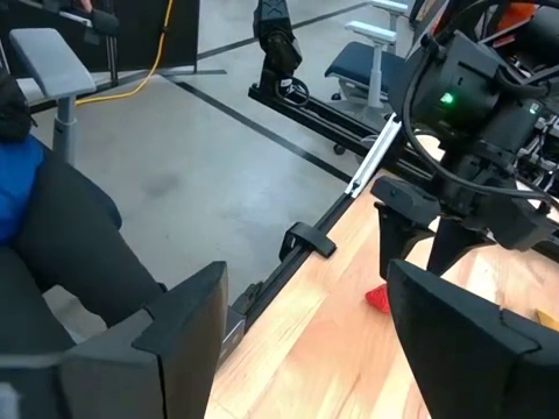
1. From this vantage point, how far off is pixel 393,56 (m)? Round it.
approximately 1.9 m
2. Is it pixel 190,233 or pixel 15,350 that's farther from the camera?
pixel 190,233
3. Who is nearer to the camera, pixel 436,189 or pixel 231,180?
pixel 436,189
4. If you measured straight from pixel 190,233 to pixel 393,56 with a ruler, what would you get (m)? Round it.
approximately 1.4 m
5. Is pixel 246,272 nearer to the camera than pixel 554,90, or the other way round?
pixel 554,90
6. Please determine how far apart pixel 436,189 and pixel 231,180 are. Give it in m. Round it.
approximately 1.4 m
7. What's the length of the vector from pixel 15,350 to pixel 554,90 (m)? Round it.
approximately 0.8 m
